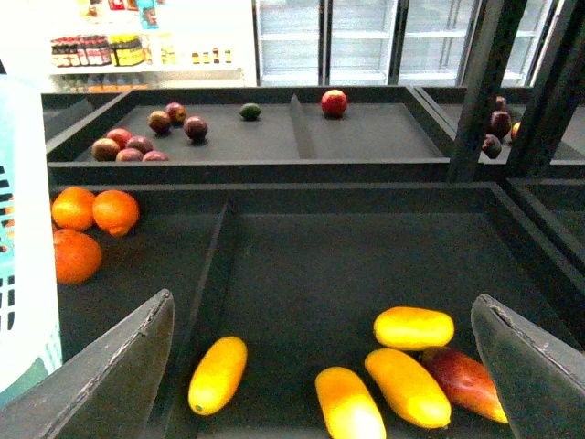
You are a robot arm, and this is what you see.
[INFO] the dark tray seen at (395, 151) range from camera: 4 feet
